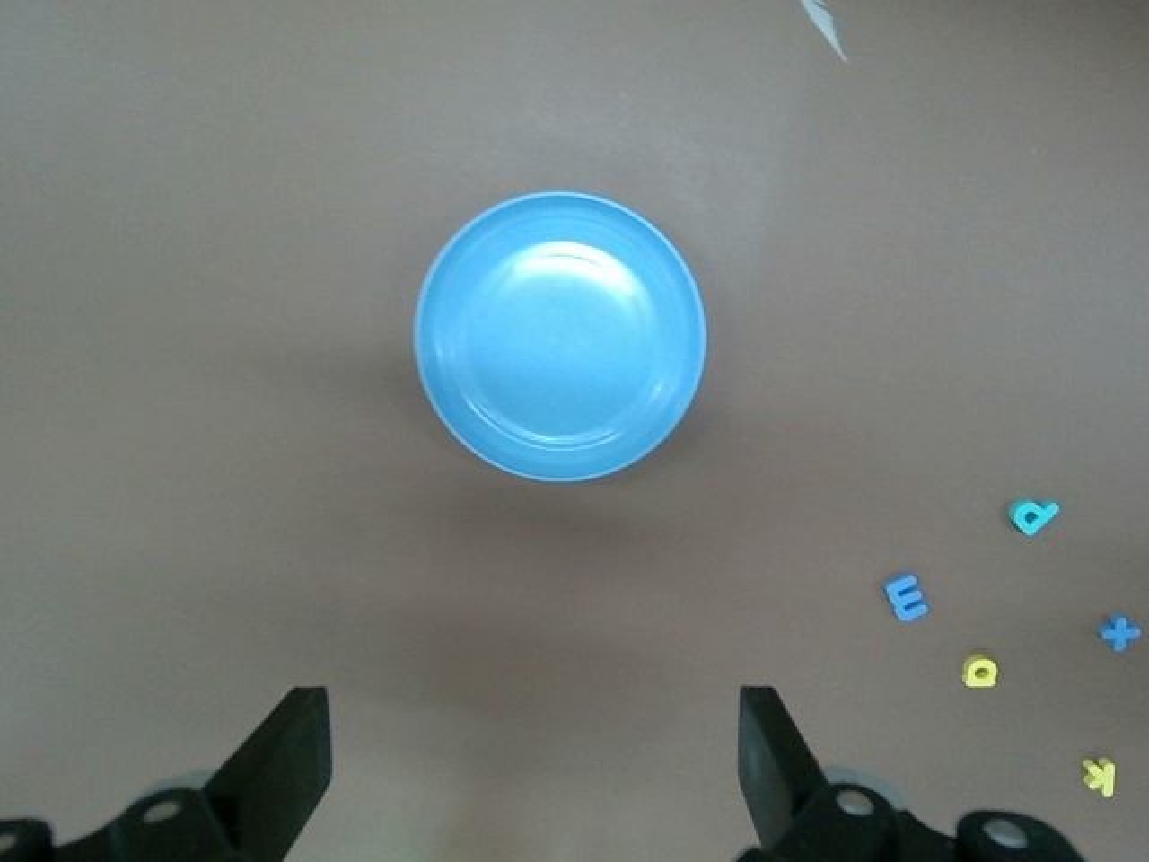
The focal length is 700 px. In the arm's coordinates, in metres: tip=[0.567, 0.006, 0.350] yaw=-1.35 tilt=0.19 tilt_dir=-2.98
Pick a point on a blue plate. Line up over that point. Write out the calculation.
Blue plate: pixel (561, 324)
Going straight down, the gripper lands at: (570, 392)
Gap right in the picture ~ -0.004 m
Gap up in the picture ~ 0.049 m
Picture right, in the arm's axes = (cos(yaw), sin(yaw)) = (cos(-1.35), sin(-1.35)) = (0.219, -0.976)
Picture up, in the arm's axes = (-sin(yaw), cos(yaw)) = (0.976, 0.219)
Move = gap right * picture right + gap up * picture up = -0.004 * (0.219, -0.976) + 0.049 * (0.976, 0.219) = (0.047, 0.015) m
Target = tip + move = (0.567, 0.006) + (0.047, 0.015) = (0.614, 0.021) m
Length of the move = sqrt(0.047**2 + 0.015**2) = 0.049 m
Lined up to begin with (within 0.02 m)? 0.049 >= 0.02, so no
